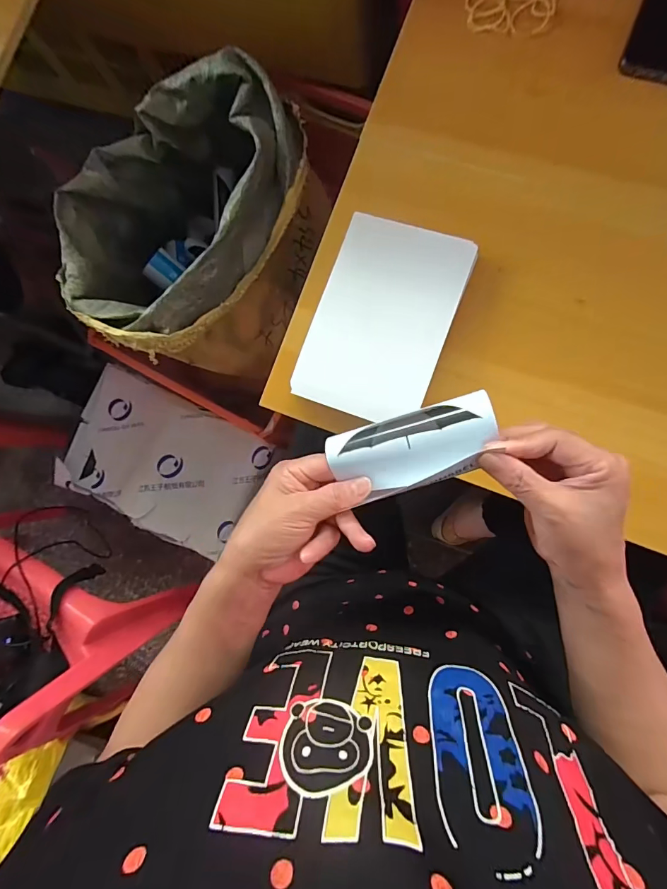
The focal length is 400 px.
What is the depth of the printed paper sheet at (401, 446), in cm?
28.5
